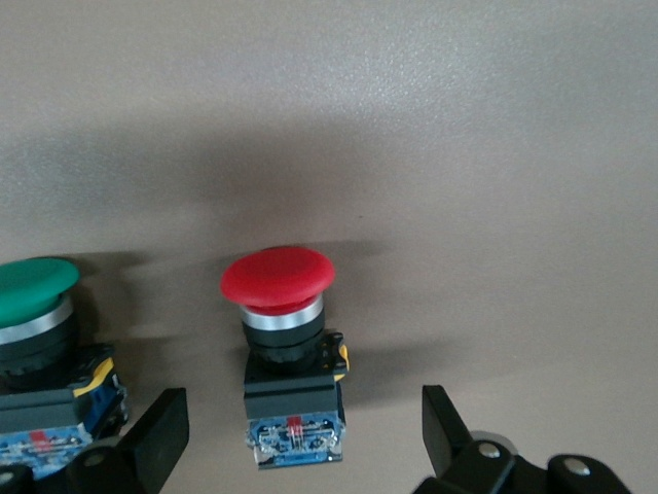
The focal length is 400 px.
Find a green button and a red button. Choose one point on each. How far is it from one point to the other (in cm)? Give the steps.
Green button: pixel (33, 283), depth ≈ 13.6 cm
Red button: pixel (280, 280), depth ≈ 13.4 cm
Offset in the image plane ≈ 8.6 cm
Depth offset = 13.6 - 13.4 = 0.2 cm
Distance = √(offset in the image plane² + depth offset²) = √(8.6² + 0.2²) = 8.6 cm
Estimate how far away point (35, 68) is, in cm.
13.4
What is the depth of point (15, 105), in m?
0.14
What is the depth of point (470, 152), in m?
0.15
